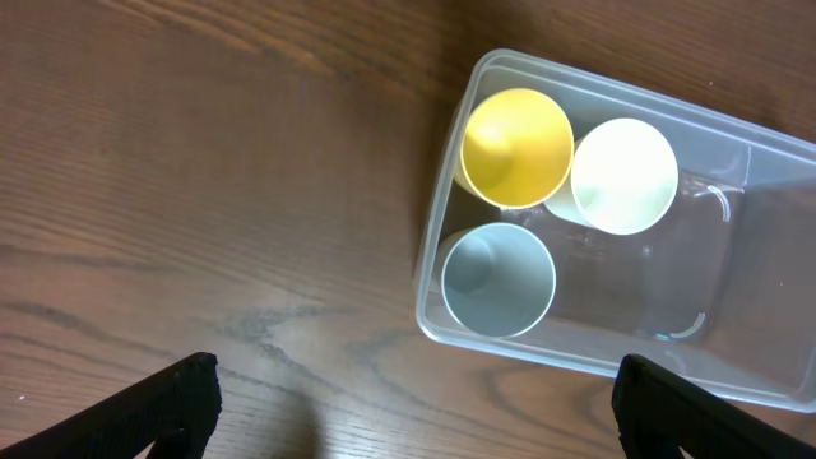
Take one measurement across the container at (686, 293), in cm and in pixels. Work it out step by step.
Real size: about 18.9 cm
Opposite edges: (608, 375), (665, 95)
Apparent size = sqrt((665 - 608)^2 + (375 - 95)^2) = 286 px
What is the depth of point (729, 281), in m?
0.39
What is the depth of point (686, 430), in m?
0.07
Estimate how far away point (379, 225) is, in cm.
34.4
